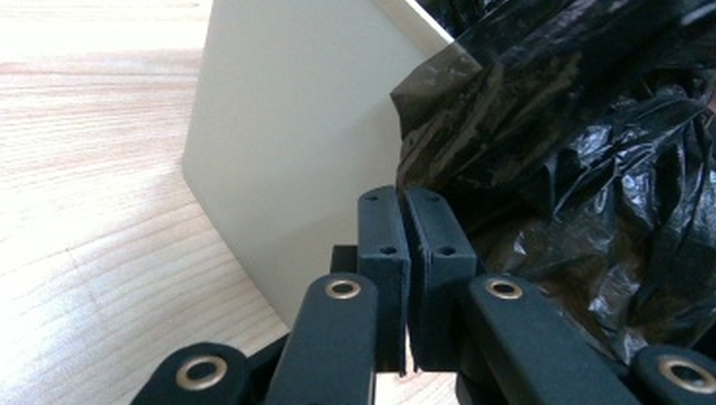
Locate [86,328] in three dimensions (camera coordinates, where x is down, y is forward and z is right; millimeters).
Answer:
(47, 155, -101)

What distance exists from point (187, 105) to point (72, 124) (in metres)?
0.060

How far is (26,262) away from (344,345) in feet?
0.520

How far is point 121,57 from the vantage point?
0.793 ft

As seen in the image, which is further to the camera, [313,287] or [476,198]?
[476,198]

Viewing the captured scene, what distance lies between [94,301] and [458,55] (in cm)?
15.8

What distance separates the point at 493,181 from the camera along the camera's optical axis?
0.099m

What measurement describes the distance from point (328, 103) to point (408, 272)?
7.8cm

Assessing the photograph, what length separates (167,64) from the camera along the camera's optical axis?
0.255m

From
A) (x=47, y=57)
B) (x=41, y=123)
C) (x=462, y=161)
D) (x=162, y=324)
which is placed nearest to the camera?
(x=462, y=161)

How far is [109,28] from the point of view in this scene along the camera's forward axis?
0.251 metres

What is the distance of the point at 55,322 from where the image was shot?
0.496ft

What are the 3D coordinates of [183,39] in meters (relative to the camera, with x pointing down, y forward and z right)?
(-0.106, 0.276, -0.114)

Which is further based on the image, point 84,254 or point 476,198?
point 84,254

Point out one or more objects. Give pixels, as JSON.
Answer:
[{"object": "black plastic bag", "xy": [571, 140]}]

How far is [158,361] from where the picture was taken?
160 mm

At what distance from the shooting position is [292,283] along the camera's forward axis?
7.14 inches

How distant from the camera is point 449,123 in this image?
0.355 ft
